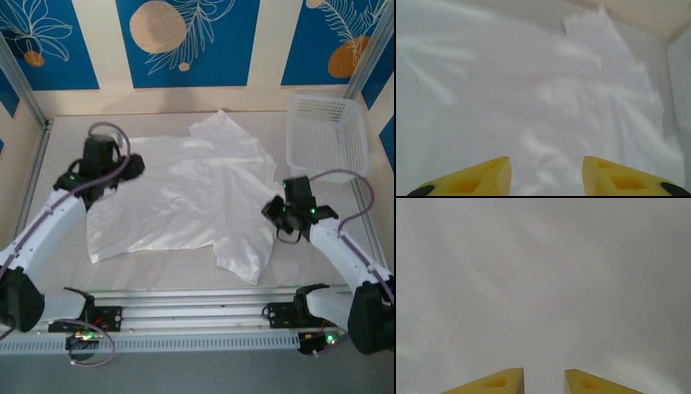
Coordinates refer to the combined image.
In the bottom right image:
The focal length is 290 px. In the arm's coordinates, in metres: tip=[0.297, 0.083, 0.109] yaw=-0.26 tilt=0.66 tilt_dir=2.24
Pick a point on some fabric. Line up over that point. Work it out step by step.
Fabric: pixel (542, 234)
Where the gripper would land: (620, 329)
Gap right in the image ≈ -0.049 m
Gap up in the image ≈ 0.053 m
Image right, in the arm's axes = (cos(yaw), sin(yaw)) = (cos(-0.26), sin(-0.26)) = (0.966, -0.257)
Image up, in the arm's axes = (-sin(yaw), cos(yaw)) = (0.257, 0.966)
Move = gap right * image right + gap up * image up = -0.049 * (0.966, -0.257) + 0.053 * (0.257, 0.966) = (-0.034, 0.064) m
Target = tip + move = (0.297, 0.083) + (-0.034, 0.064) = (0.263, 0.147) m
Distance to move = sqrt((-0.034)^2 + 0.064^2) = 0.072 m
Already lined up (within 0.02 m)? 0.072 >= 0.02, so no
